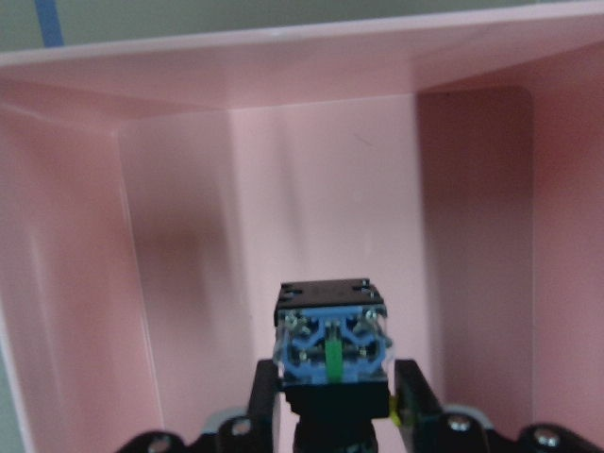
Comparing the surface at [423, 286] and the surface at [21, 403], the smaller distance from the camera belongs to the surface at [21, 403].
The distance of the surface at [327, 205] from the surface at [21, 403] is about 15.7 cm.
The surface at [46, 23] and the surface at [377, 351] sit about 22.6 cm from each other.
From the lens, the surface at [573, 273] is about 21.7 cm away.
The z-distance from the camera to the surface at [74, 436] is 17.4 cm.
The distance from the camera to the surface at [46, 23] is 22.1 cm.
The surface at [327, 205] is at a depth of 23.5 cm.
